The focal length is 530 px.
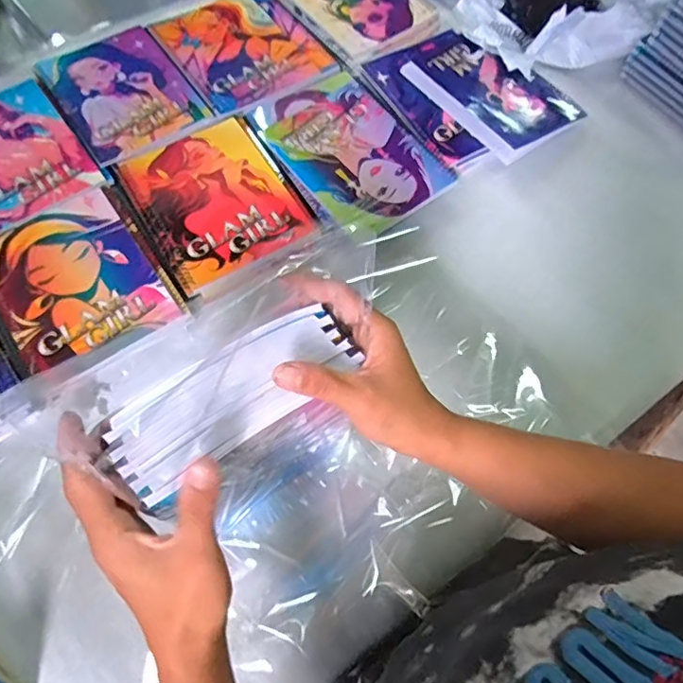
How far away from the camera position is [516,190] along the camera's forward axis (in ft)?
2.035

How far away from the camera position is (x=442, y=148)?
638 millimetres

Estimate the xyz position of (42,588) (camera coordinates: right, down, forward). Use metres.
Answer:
(-0.251, 0.208, 0.451)

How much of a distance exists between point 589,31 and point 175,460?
743mm

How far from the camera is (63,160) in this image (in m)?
0.615

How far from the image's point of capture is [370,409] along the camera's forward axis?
31.3cm

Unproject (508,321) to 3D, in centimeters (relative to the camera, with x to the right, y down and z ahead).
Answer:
(17.4, -2.1, 55.3)

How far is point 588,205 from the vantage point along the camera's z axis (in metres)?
0.624

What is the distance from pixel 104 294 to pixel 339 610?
14.79 inches

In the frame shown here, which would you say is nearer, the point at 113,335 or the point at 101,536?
the point at 101,536

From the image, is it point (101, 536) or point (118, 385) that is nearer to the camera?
point (101, 536)

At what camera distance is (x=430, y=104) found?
26.27 inches

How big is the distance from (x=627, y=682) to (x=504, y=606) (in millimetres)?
97

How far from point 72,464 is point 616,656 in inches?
10.93

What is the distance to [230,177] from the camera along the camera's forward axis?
0.609 metres

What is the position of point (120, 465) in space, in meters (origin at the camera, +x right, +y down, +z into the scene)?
(-0.125, 0.070, 0.304)

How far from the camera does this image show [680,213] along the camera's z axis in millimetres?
623

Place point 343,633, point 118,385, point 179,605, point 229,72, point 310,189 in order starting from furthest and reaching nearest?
1. point 229,72
2. point 310,189
3. point 118,385
4. point 343,633
5. point 179,605

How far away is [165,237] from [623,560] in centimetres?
50.0

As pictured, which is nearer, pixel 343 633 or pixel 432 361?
pixel 343 633

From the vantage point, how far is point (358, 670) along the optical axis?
17.65 inches

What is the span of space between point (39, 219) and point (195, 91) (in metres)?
0.245

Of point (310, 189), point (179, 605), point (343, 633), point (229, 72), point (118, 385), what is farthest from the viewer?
point (229, 72)
